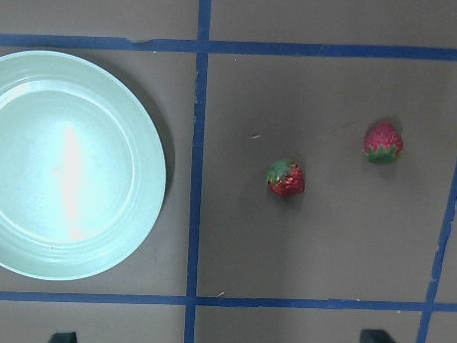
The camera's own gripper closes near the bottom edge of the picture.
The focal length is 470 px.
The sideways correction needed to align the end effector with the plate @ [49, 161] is 0.138 m to the left.
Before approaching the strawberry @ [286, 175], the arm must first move 0.070 m to the right and 0.031 m up.
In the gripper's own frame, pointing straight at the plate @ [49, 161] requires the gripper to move up.
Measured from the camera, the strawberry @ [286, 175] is 0.401 m away.
